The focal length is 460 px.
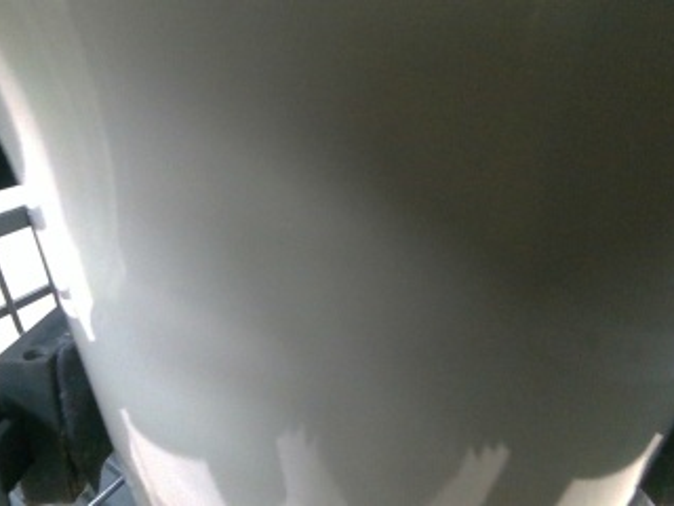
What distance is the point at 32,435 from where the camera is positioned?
0.218ft

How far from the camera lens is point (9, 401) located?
6.5cm

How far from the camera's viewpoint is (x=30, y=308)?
20.2 cm

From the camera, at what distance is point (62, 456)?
6.7 centimetres
